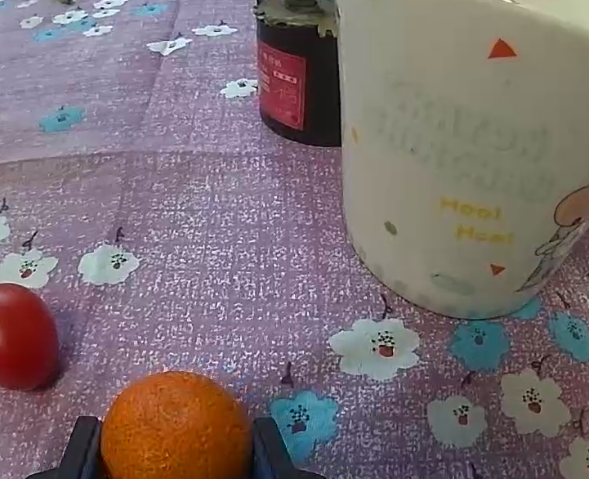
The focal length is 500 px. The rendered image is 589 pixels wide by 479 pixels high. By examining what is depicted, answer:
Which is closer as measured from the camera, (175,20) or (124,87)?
(124,87)

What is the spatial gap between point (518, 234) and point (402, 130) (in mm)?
40

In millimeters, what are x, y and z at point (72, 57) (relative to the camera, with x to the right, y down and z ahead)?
(-134, -120, 283)

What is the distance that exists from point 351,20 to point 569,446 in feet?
0.425

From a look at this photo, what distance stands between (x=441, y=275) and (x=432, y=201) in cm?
2.7

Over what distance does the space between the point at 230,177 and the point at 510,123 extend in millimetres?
123

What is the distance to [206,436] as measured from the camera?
93 millimetres

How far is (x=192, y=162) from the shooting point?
0.204 meters

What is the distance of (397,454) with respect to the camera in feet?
0.406

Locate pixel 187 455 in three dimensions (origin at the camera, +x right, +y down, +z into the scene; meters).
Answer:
(-0.020, 0.042, 0.090)

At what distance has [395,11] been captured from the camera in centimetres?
9.6

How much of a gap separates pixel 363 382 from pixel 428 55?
0.088 meters

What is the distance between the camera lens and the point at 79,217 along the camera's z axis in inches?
7.12

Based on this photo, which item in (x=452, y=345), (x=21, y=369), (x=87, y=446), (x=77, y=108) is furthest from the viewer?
(x=77, y=108)

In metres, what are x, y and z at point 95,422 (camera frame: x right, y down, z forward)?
(-0.044, 0.041, 0.101)

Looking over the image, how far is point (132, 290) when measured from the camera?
15.7 cm

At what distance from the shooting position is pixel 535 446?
0.411 feet

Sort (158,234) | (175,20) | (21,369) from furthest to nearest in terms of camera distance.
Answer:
(175,20)
(158,234)
(21,369)

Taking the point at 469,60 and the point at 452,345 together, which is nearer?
the point at 469,60

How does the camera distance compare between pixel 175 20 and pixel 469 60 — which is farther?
pixel 175 20

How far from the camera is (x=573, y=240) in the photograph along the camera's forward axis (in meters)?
0.129

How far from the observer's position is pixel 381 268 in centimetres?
15.9

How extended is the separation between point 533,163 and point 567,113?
0.015 meters
